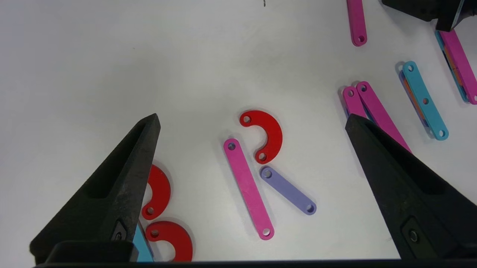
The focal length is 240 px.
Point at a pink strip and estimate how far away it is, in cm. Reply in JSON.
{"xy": [232, 149], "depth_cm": 29.5}
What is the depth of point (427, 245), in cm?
7.3
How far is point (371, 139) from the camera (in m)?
0.101
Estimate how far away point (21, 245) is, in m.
0.270
